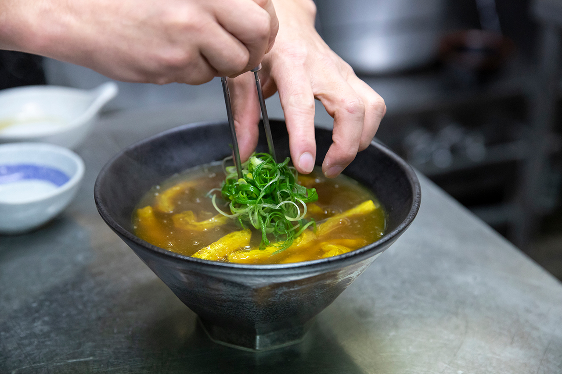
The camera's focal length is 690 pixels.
Question: Give the depth of the bowl foot at (254, 336) relative to the camera. Give it in centimetres.
Answer: Around 46.9 centimeters.

Question: Give the depth of the scallion garnish at (268, 199) relative to the camera. Give it in centimetres.
Answer: Around 47.6 centimeters.

Question: Give the depth of the bowl rim at (280, 266) relative to the camera. Give it in centimetres.
Answer: Around 37.8 centimeters.

